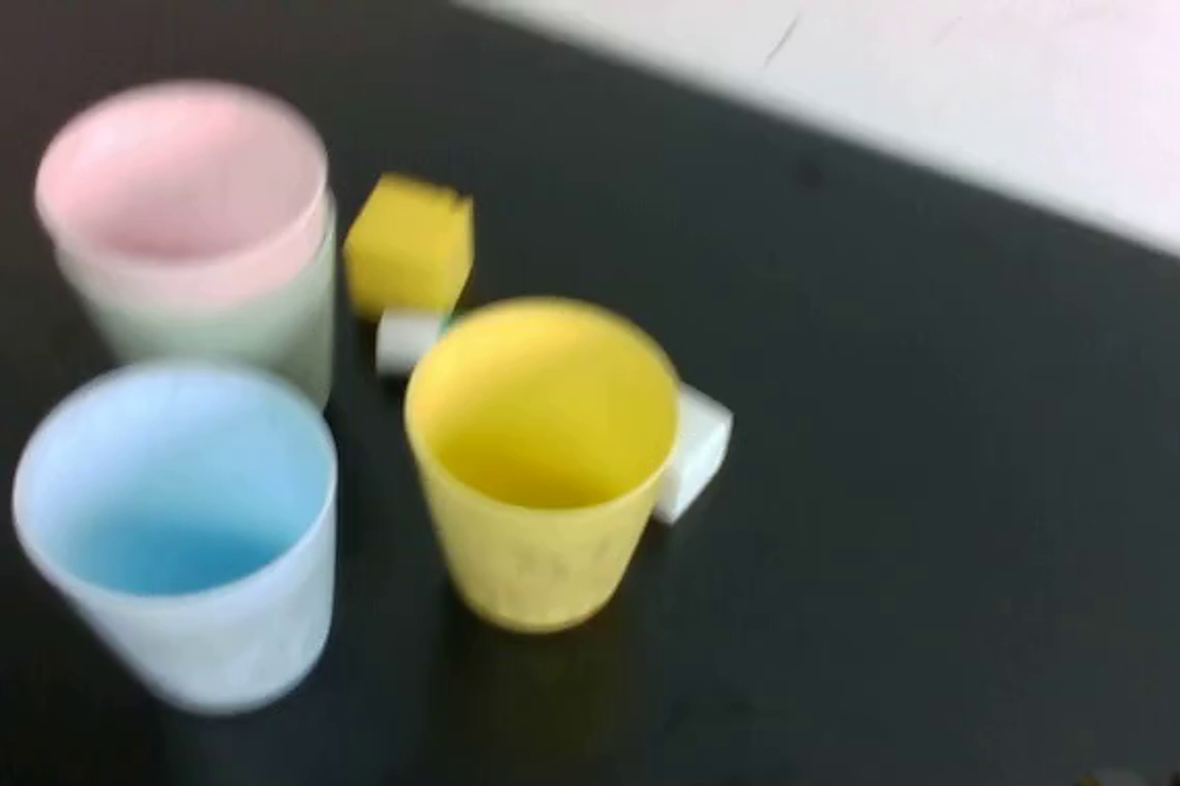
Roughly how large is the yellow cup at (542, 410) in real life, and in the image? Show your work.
True span ≈ 10.2 cm
Edge pixels: (472, 606), (581, 304)
Apparent span = sqrt((581 - 472)^2 + (606 - 304)^2) = 321 px
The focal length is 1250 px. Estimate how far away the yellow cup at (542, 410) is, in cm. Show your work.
Distance = focal length * true span / apparent span = 1250 * 10.2 / 321 = 39.7 cm
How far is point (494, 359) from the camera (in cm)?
38.4
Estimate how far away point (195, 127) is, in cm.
39.9
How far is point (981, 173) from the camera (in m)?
0.563
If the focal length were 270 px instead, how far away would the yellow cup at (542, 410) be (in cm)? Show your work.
Distance = focal length * true span / apparent span = 270 * 10.2 / 321 = 8.6 cm
